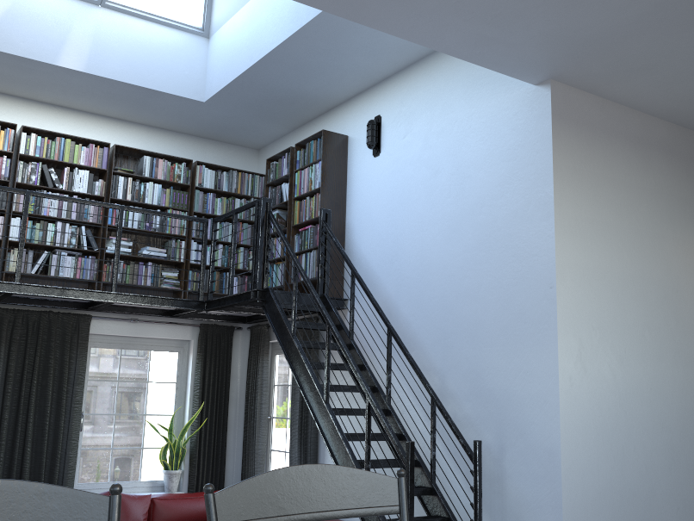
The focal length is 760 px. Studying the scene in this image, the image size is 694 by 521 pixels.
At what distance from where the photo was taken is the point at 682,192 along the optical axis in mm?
5964

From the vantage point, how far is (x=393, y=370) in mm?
6414

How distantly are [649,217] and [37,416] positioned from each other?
5808 mm

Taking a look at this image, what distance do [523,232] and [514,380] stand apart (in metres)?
1.03

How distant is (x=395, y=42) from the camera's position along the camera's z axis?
6313 millimetres

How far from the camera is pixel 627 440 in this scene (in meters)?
5.19

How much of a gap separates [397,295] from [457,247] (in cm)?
83

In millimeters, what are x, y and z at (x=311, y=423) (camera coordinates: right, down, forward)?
(-335, 1534, 7254)

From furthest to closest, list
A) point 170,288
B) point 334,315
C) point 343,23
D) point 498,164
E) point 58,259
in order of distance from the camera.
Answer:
point 170,288 > point 58,259 > point 334,315 > point 343,23 > point 498,164

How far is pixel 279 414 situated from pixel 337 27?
4.20 meters

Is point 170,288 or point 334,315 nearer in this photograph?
point 334,315

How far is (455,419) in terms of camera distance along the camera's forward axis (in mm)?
5694

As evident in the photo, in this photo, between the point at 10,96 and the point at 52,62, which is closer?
the point at 52,62

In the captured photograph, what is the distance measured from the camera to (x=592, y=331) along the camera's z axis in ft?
16.9

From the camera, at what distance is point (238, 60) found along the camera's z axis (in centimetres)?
714

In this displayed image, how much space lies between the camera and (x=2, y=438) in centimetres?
719

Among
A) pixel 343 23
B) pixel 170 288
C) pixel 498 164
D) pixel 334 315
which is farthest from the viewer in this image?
pixel 170 288

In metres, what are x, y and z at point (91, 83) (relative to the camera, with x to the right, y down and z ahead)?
(-2.46, -1.71, 7.39)

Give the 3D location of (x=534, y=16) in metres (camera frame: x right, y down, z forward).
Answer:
(1.10, -1.43, 4.43)

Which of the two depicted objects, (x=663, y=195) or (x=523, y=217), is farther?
(x=663, y=195)

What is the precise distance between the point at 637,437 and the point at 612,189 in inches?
69.3

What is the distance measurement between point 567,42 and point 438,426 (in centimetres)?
294

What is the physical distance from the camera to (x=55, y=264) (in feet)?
24.7
